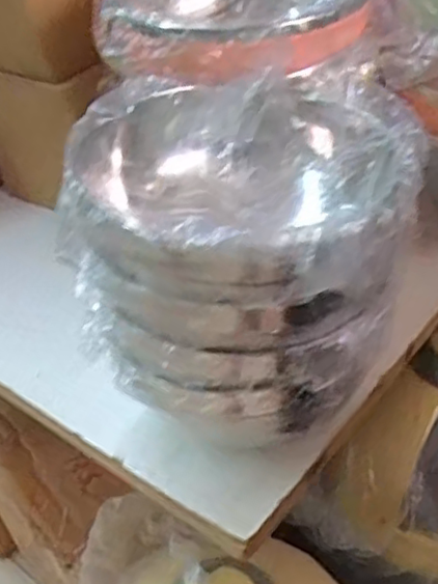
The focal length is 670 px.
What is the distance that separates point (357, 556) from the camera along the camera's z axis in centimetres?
55.9

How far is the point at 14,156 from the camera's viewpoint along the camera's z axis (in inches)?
23.27

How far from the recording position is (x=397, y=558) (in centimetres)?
55.1

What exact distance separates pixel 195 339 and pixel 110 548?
0.893ft

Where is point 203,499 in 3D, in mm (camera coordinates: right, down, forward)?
(-14, 199, 641)

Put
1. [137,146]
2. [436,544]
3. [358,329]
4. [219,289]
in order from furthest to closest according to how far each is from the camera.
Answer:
[436,544]
[137,146]
[358,329]
[219,289]

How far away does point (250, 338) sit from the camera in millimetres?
283

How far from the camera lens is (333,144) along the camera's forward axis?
0.33 metres

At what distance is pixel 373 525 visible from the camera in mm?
545

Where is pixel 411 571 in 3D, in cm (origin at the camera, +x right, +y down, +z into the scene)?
(16.1, 23.4, 55.2)

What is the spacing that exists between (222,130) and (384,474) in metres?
0.31

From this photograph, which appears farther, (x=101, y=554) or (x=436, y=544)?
(x=436, y=544)

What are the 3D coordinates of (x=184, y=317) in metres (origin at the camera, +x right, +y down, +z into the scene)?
(-0.014, 0.011, 0.277)

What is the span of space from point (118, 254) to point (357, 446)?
0.33 meters

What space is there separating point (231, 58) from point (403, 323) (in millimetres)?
264

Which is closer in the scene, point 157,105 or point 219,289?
point 219,289

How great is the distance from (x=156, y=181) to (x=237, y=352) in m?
0.11

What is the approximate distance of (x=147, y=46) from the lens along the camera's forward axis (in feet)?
1.20

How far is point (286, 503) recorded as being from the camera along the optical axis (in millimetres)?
355

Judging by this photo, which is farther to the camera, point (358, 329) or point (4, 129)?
point (4, 129)

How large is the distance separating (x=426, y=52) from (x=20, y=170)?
356 mm

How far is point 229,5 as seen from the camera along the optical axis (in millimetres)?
470

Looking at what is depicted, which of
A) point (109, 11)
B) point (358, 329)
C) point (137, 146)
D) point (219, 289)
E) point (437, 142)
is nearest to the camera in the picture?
point (219, 289)
